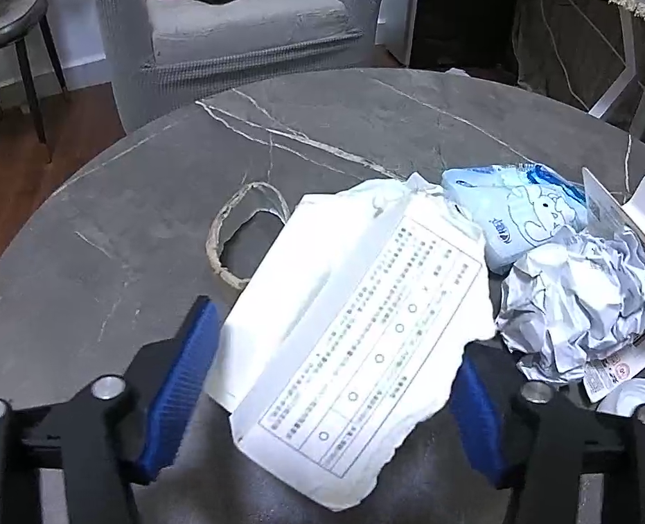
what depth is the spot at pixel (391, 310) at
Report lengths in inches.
It's 3.7 in away.
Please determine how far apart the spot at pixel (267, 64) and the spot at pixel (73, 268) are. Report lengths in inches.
It's about 33.8 in.
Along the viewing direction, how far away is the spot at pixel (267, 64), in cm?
I'd say 90.3 cm.
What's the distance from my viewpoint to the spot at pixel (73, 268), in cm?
It's roughly 17.7 cm from the lens.
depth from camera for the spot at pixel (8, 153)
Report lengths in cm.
The depth is 107.1 cm.
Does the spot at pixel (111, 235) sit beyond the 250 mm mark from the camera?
No
